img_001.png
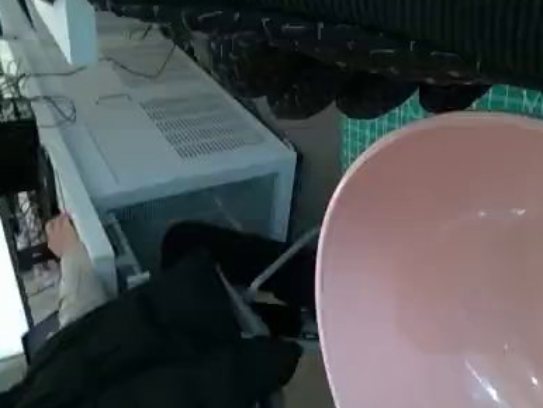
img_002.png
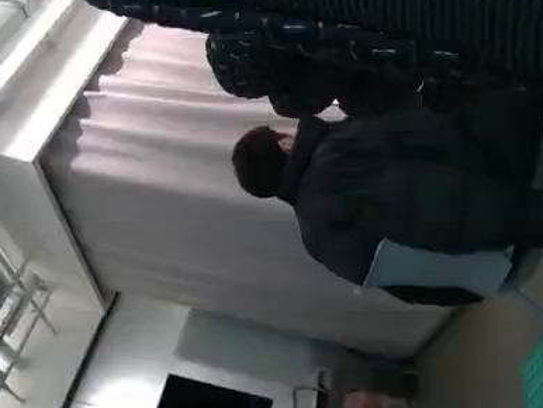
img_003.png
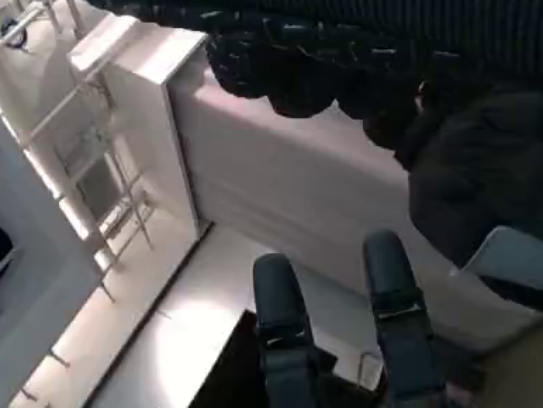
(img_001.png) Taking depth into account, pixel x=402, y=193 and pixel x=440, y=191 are nine millimetres apart.
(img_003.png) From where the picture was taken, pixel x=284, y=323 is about two hundred sixteen millimetres away.
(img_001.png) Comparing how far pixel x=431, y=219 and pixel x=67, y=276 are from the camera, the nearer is pixel x=431, y=219.
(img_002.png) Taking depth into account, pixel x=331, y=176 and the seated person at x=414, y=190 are one hundred eighty-five millimetres apart.
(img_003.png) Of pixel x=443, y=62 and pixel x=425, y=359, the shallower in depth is pixel x=443, y=62.
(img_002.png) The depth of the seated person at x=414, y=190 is one thousand one hundred seventeen millimetres.
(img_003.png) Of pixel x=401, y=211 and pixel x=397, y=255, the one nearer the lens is pixel x=397, y=255.
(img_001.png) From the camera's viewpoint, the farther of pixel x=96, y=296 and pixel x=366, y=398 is pixel x=96, y=296.
